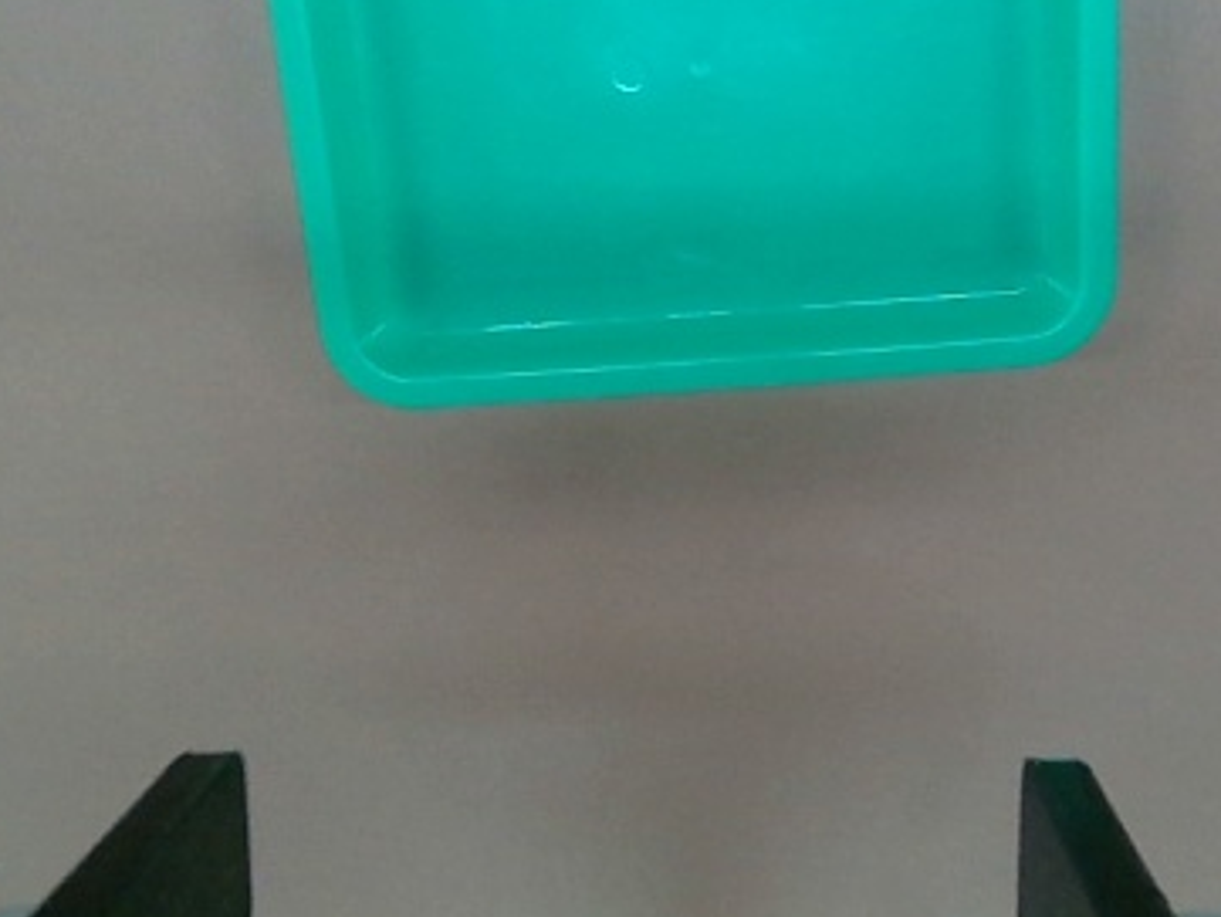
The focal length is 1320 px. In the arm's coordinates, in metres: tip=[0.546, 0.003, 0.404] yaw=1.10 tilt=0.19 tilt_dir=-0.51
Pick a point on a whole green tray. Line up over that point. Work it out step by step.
Whole green tray: pixel (356, 329)
Going straight down, the gripper lands at: (700, 172)
Error right in the picture ≈ -0.145 m
Error up in the picture ≈ -0.058 m
Picture right, in the arm's axes = (cos(yaw), sin(yaw)) = (cos(1.10), sin(1.10)) = (0.454, 0.891)
Picture up, in the arm's axes = (-sin(yaw), cos(yaw)) = (-0.891, 0.454)
Move = error right × picture right + error up × picture up = -0.145 × (0.454, 0.891) + (-0.058) × (-0.891, 0.454) = (-0.014, -0.156) m
New position = tip + move = (0.546, 0.003) + (-0.014, -0.156) = (0.532, -0.153) m
Distance to move = √((-0.014)² + (-0.156)²) = 0.157 m
Already lined up (within 0.02 m)? 0.157 ≥ 0.02, so no
